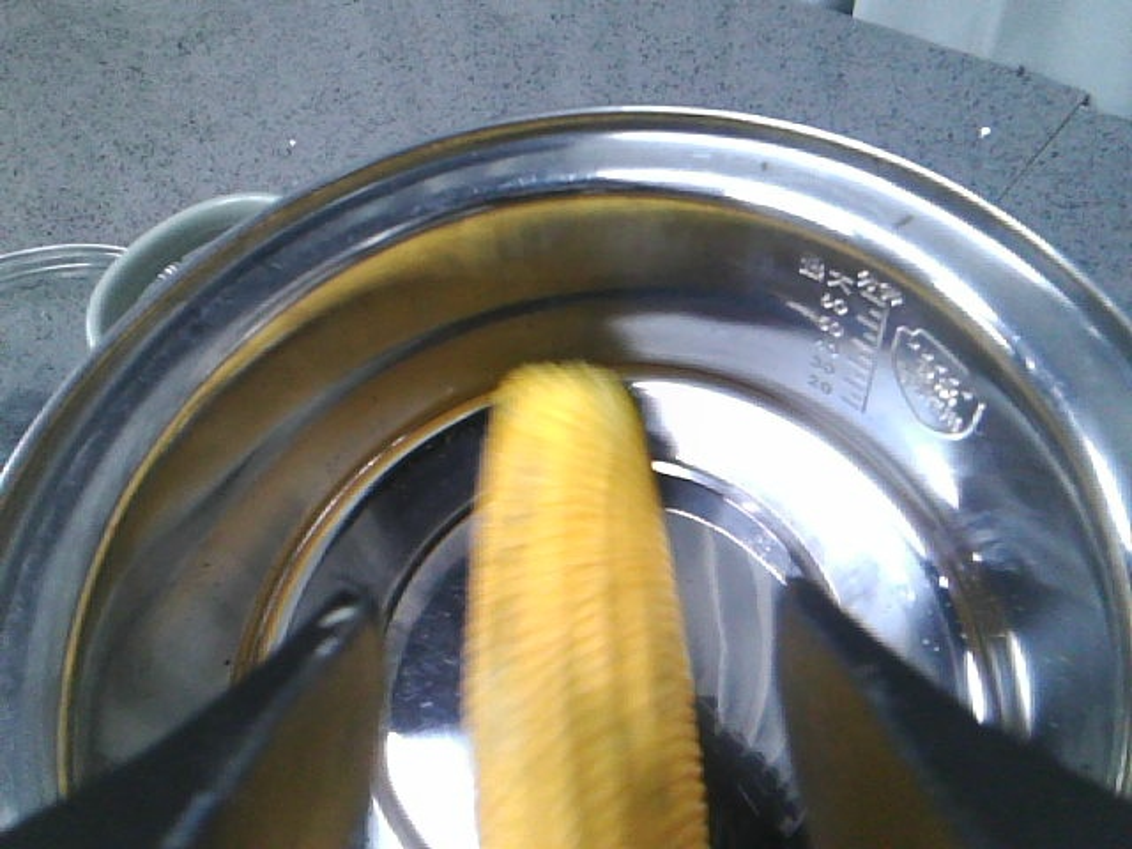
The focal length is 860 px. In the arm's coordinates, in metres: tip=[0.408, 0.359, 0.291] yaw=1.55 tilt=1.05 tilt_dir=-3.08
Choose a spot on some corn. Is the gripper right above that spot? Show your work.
Corn: at (579, 711)
Where the gripper would land: (630, 779)
Offset right in the picture ≈ -0.009 m
Offset up in the picture ≈ 0.013 m
Picture right, in the arm's axes = (cos(yaw), sin(yaw)) = (cos(1.55), sin(1.55)) = (0.021, 1.000)
Picture up, in the arm's axes = (-sin(yaw), cos(yaw)) = (-1.000, 0.021)
Move = offset right × picture right + offset up × picture up = -0.009 × (0.021, 1.000) + 0.013 × (-1.000, 0.021) = (-0.013, -0.009) m
Goal = tip + move = (0.408, 0.359) + (-0.013, -0.009) = (0.395, 0.350) m
Length of the move = √((-0.013)² + (-0.009)²) = 0.016 m
Lined up (within 0.02 m)? 0.016 < 0.02, so yes
